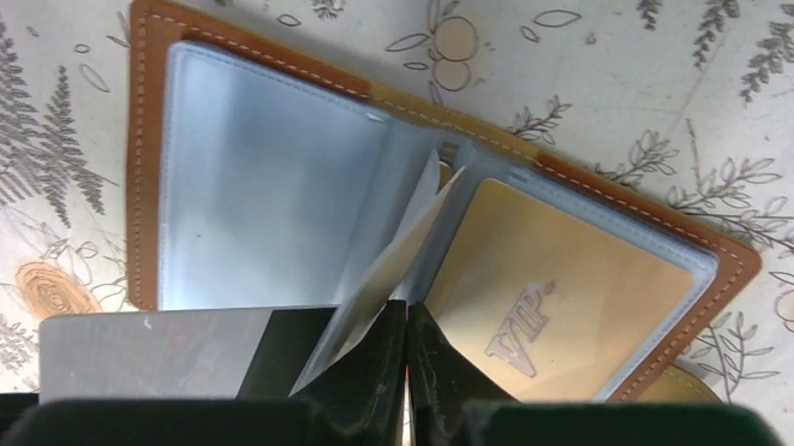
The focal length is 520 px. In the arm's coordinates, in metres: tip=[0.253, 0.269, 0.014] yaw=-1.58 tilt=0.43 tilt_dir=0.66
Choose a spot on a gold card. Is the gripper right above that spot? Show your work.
Gold card: at (551, 297)
Spot straight below the gripper: (416, 293)
Error right in the image ≈ 0.039 m
Error up in the image ≈ 0.010 m
Image right, in the arm's axes = (cos(yaw), sin(yaw)) = (cos(-1.58), sin(-1.58)) = (-0.009, -1.000)
Image up, in the arm's axes = (-sin(yaw), cos(yaw)) = (1.000, -0.009)
Move = error right * image right + error up * image up = 0.039 * (-0.009, -1.000) + 0.010 * (1.000, -0.009) = (0.010, -0.039) m
Goal = tip + move = (0.253, 0.269) + (0.010, -0.039) = (0.263, 0.230) m
Distance to move = sqrt(0.010^2 + (-0.039)^2) = 0.040 m
Lined up (within 0.02 m)? 0.040 >= 0.02, so no
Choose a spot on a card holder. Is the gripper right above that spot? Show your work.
Card holder: at (282, 152)
Spot straight below the gripper: (416, 293)
Error right in the image ≈ -0.033 m
Error up in the image ≈ 0.045 m
Image right, in the arm's axes = (cos(yaw), sin(yaw)) = (cos(-1.58), sin(-1.58)) = (-0.009, -1.000)
Image up, in the arm's axes = (-sin(yaw), cos(yaw)) = (1.000, -0.009)
Move = error right * image right + error up * image up = -0.033 * (-0.009, -1.000) + 0.045 * (1.000, -0.009) = (0.045, 0.033) m
Goal = tip + move = (0.253, 0.269) + (0.045, 0.033) = (0.298, 0.302) m
Distance to move = sqrt(0.045^2 + 0.033^2) = 0.056 m
Lined up (within 0.02 m)? 0.056 >= 0.02, so no
